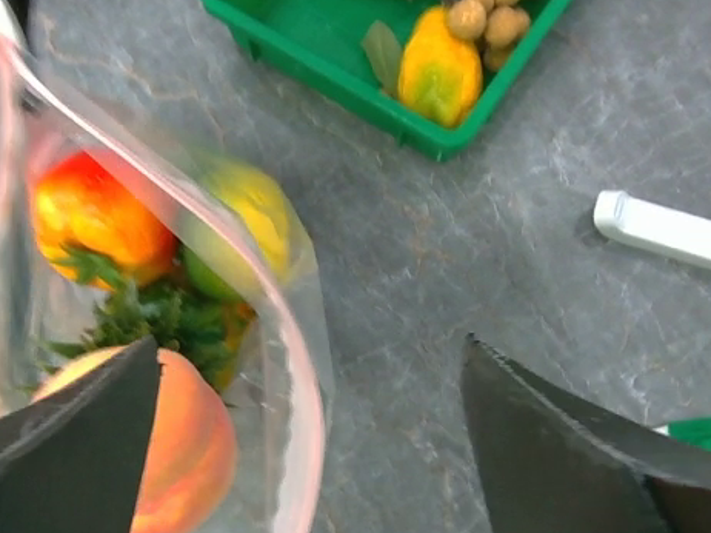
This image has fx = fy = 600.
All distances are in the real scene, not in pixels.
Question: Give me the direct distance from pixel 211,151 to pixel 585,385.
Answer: approx. 340 millimetres

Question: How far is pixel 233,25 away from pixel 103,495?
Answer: approx. 434 millimetres

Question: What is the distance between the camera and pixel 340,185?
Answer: approx. 487 millimetres

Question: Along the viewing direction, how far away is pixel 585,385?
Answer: approx. 439 millimetres

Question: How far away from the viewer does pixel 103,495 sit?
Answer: approx. 107 millimetres

